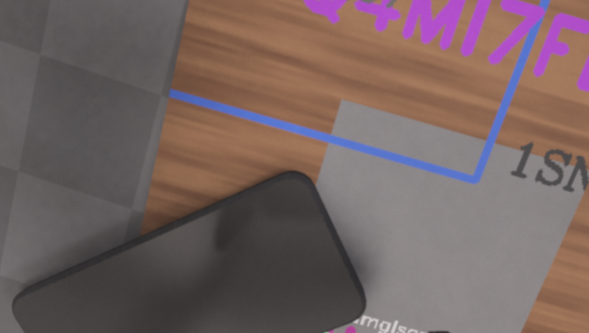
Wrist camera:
The distance between the lens and point 72,235 is 17.6 centimetres.
The distance between the lens and the phone near 210,276 is 16.5 centimetres.
The distance between the lens and point 313,308 is 16.6 centimetres.
The distance between the lens and point 144,41 is 15.8 centimetres.
The distance between the lens and point 544,235 is 16.3 centimetres.
The distance between the lens and point 51,196 is 17.3 centimetres.
